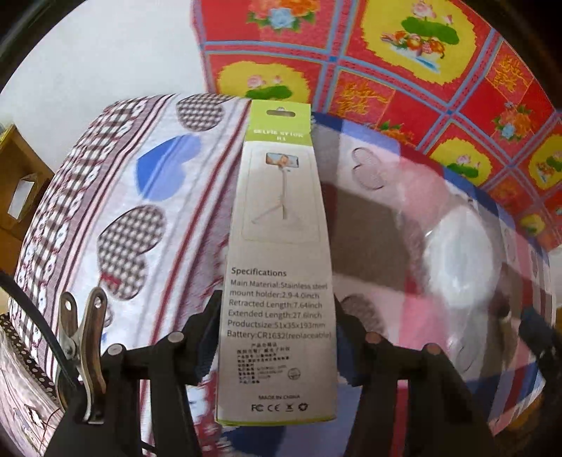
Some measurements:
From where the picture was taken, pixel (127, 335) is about 0.130 m away.
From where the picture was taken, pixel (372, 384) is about 0.050 m away.
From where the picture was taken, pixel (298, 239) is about 0.106 m away.
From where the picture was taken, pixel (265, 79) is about 0.199 m away.
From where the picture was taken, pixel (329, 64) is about 0.161 m away.
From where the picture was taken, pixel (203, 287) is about 0.148 m away.
